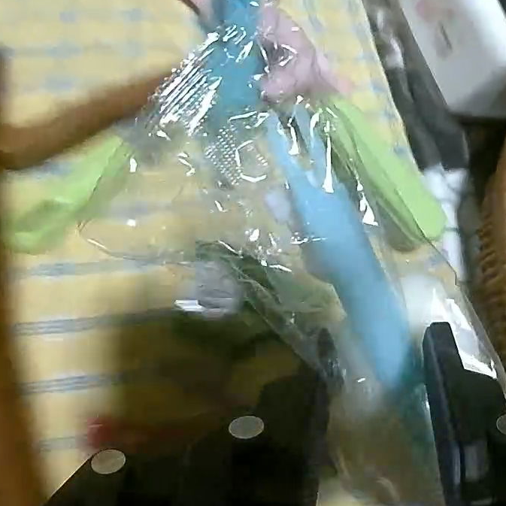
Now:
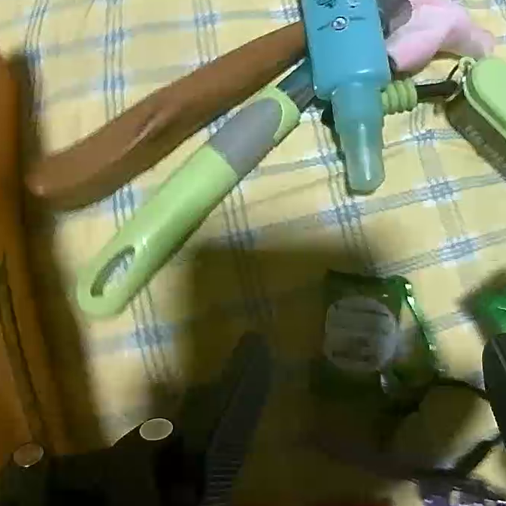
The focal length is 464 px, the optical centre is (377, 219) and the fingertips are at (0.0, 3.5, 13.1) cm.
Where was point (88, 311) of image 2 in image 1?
[15, 241]
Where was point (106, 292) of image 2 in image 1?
[30, 229]
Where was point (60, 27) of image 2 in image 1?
[27, 34]
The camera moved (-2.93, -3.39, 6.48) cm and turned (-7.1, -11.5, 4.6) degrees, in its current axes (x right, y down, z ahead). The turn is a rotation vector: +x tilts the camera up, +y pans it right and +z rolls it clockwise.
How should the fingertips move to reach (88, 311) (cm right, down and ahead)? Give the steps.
In image 1: (15, 241)
Lens distortion: large, but it has little effect on this depth
With the camera's turn undone = (15, 241) rotated by (7.1, 11.5, -4.6) degrees = (147, 206)
Disparity in y = 206 - 311 = -105 px
Pixels from centre = 206 - 219 = -13 px
Depth = (focal length * move down - pixels from centre * move ahead) / disparity = (464 * (-3.39) - (-13) * 6.48) / (-105) = (-1572.96 - (-84.24)) / (-105) = -1488.72 / (-105) = 14.2 cm
Right of the camera ≈ -10.5 cm
Down from the camera ≈ 3.4 cm
From the fingertips = (right, down, depth) - fingertips = (-10.5, 3.4, 14.2) - (0.0, 3.5, 13.1) = (-10.5, -0.1, 1.1) cm
Between the fingers? no
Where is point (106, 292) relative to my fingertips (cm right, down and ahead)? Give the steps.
In image 1: (30, 229)
Lens distortion: large, but it has little effect on this depth
With the camera's turn undone = (30, 229) rotated by (7.1, 11.5, -4.6) degrees = (157, 195)
Disparity in y = 195 - 292 = -97 px
Pixels from centre = 195 - 219 = -24 px
Depth = (focal length * move down - pixels from centre * move ahead) / disparity = (464 * (-3.39) - (-24) * 6.48) / (-97) = (-1572.96 - (-155.52)) / (-97) = -1417.44 / (-97) = 14.6 cm
Right of the camera ≈ -9.9 cm
Down from the camera ≈ 2.7 cm
From the fingertips = (right, down, depth) - fingertips = (-9.9, 2.7, 14.6) - (0.0, 3.5, 13.1) = (-9.9, -0.8, 1.5) cm
Between the fingers? no
